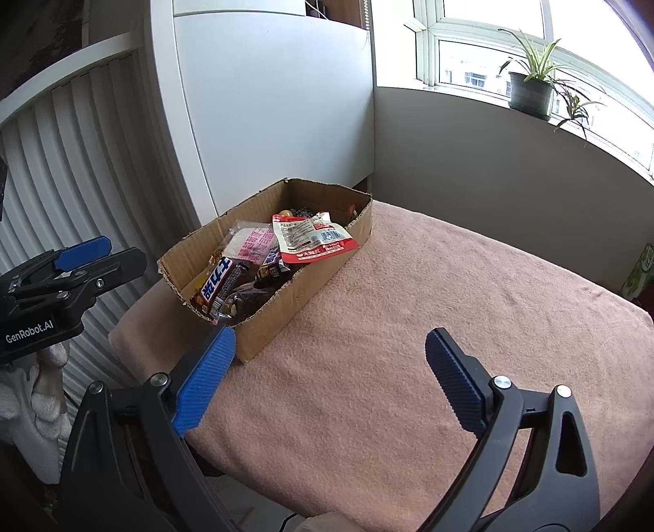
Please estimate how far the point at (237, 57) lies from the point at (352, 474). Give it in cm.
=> 55.4 centimeters.
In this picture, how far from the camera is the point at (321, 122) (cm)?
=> 54.7 centimeters.
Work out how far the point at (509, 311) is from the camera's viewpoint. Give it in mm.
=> 240 millimeters.
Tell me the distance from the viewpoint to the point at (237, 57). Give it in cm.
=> 30.1 centimeters.
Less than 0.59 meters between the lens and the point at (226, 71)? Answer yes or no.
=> Yes.
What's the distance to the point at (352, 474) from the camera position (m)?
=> 0.140 meters.
